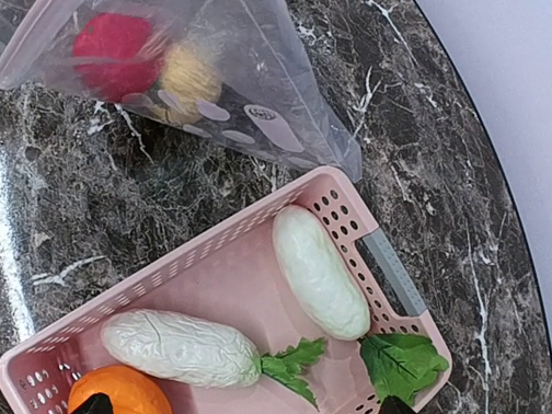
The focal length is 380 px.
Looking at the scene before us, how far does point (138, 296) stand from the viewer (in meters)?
0.282

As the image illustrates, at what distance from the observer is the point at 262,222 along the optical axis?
342 millimetres

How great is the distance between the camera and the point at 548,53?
1.294ft

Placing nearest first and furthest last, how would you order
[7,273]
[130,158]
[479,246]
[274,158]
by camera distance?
1. [7,273]
2. [130,158]
3. [274,158]
4. [479,246]

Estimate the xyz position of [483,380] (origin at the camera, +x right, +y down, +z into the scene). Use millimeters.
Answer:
(261, 208, 381)

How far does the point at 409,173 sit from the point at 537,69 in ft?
0.861

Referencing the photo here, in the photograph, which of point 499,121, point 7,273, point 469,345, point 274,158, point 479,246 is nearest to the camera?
point 7,273

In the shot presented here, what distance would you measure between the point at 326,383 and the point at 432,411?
0.472 feet

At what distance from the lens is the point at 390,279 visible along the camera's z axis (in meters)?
0.290

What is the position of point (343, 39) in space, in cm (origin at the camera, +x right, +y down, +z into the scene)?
(9.1, -21.9, 45.7)

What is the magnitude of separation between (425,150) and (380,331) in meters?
0.233

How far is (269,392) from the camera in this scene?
30.4 centimetres

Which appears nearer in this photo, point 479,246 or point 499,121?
point 479,246

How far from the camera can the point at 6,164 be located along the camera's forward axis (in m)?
0.290

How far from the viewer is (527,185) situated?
47.6 centimetres

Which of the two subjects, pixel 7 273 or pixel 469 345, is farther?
pixel 469 345

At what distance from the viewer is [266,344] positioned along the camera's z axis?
0.317m

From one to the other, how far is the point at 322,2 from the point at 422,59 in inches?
6.48

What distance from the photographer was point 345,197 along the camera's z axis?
11.52 inches

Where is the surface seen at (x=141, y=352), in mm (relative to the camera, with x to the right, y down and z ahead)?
(-95, 104, 243)

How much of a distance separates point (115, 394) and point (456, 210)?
416 mm

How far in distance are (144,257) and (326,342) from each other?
18.4cm

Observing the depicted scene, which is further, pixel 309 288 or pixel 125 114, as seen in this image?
pixel 125 114
